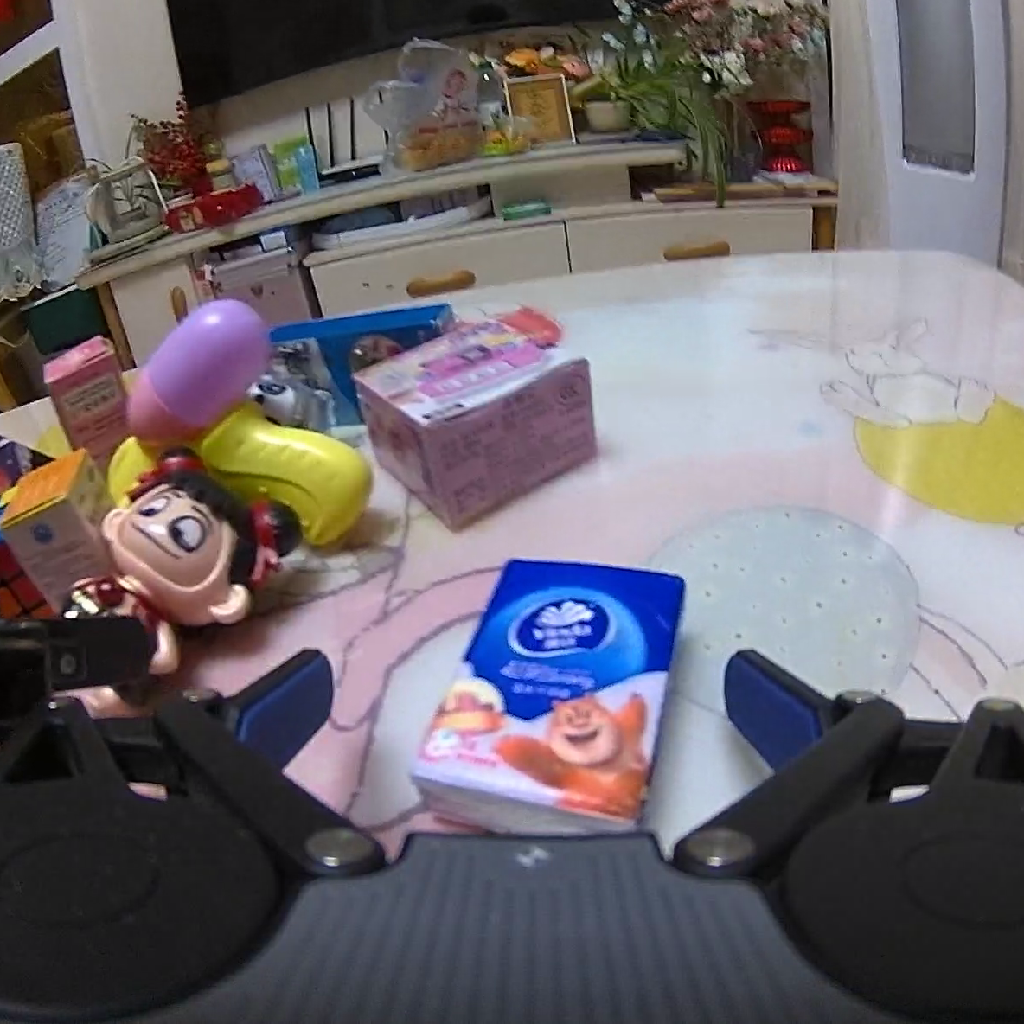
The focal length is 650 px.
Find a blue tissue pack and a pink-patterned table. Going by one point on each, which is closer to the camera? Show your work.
Blue tissue pack: at (562, 679), depth ≈ 14.7 cm
Pink-patterned table: at (839, 307), depth ≈ 34.7 cm
Depths: 14.7 < 34.7
Closer to the camera: blue tissue pack
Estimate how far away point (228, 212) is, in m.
1.14
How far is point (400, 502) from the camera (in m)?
0.25
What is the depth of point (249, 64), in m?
1.14
